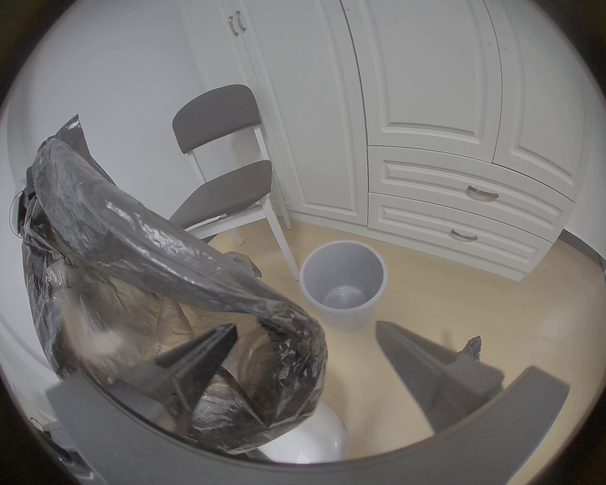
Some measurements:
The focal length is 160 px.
The surface at (265, 274) and the surface at (187, 223) sit about 0.45 metres from each other.
Judging by eye, the surface at (265, 274) is 0.78 metres from the camera.
Between the surface at (294, 248) and the surface at (187, 223), the lens is nearest to the surface at (187, 223).
In this image, the depth of the surface at (447, 242) is roughly 0.52 metres.
In this image, the depth of the surface at (222, 154) is roughly 0.84 metres.
Measured from the camera, the surface at (223, 195) is 0.47 metres away.
In camera coordinates, the surface at (440, 148) has a depth of 0.35 metres.
